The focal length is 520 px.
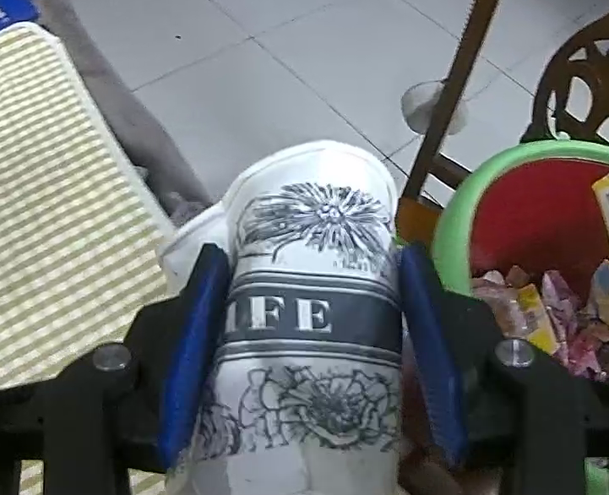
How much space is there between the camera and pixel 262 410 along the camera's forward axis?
0.297 ft

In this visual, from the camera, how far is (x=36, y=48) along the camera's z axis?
1.242 feet

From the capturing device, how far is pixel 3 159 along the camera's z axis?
327 millimetres

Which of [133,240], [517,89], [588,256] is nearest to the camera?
[133,240]

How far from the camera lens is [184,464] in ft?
0.303

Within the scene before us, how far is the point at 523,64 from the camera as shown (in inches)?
62.96

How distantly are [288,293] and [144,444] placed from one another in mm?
42

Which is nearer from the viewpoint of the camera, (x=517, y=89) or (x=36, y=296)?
(x=36, y=296)

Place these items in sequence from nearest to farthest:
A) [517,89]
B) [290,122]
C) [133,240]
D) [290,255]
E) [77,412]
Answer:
1. [77,412]
2. [290,255]
3. [133,240]
4. [290,122]
5. [517,89]

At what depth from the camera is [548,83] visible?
1.756ft

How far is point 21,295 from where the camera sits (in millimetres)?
285

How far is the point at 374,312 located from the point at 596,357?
353 mm

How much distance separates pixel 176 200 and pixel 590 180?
300mm

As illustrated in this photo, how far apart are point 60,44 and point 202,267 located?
0.376 meters

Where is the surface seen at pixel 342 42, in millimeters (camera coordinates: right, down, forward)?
(121, -644, 1551)

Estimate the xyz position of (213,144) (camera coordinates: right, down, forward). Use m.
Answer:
(-0.236, -0.260, 1.309)

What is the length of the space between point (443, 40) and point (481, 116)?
0.353 meters

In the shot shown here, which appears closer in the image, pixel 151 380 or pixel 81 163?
pixel 151 380

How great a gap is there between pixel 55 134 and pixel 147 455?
331 mm

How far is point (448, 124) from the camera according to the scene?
0.651m

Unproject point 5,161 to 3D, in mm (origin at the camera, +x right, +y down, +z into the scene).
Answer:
(-215, -51, 327)

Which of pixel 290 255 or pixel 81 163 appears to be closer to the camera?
pixel 290 255

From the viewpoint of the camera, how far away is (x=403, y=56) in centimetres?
154.8
